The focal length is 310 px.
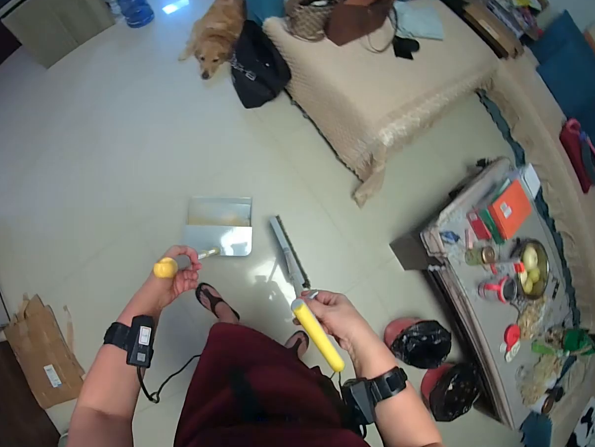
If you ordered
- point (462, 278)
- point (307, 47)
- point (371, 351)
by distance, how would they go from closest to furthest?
point (371, 351)
point (462, 278)
point (307, 47)

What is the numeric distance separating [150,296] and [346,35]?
1254 mm

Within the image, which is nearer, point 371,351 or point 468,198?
point 371,351

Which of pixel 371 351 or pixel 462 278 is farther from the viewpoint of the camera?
pixel 462 278

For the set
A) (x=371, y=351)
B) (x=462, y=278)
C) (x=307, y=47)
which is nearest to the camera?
(x=371, y=351)

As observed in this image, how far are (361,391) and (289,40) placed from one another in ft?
4.28

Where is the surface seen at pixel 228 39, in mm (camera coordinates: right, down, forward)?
(-334, -1013, 1421)

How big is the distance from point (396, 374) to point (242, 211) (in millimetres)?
928

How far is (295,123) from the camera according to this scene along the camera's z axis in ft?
4.72

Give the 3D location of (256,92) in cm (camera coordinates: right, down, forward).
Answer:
(-18.0, -63.7, 138.5)

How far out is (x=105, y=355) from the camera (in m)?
0.32

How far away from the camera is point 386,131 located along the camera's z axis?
1117mm

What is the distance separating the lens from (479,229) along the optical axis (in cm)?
101.3

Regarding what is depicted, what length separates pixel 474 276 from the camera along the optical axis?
1003 mm

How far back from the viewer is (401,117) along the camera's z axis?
1.11 metres

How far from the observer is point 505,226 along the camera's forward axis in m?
0.88

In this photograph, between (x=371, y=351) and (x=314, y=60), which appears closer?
(x=371, y=351)

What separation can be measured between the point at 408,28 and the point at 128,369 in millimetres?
1570

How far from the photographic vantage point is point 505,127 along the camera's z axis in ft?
5.02

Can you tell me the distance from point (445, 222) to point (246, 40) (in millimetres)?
1163

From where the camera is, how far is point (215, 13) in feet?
4.56

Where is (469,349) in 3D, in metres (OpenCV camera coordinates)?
(0.811, 0.543, 1.149)

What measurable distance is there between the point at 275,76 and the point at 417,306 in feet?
4.06
